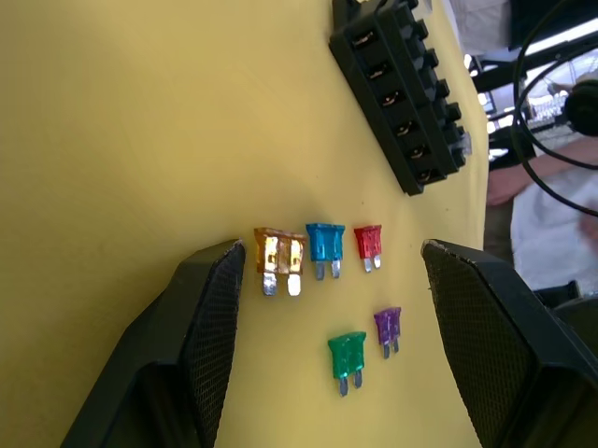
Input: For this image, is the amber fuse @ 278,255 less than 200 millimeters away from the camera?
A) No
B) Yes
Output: B
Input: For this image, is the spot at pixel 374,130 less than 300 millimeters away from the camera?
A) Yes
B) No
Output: A
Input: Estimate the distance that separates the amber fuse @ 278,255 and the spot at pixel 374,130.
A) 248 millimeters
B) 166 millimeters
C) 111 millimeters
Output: C
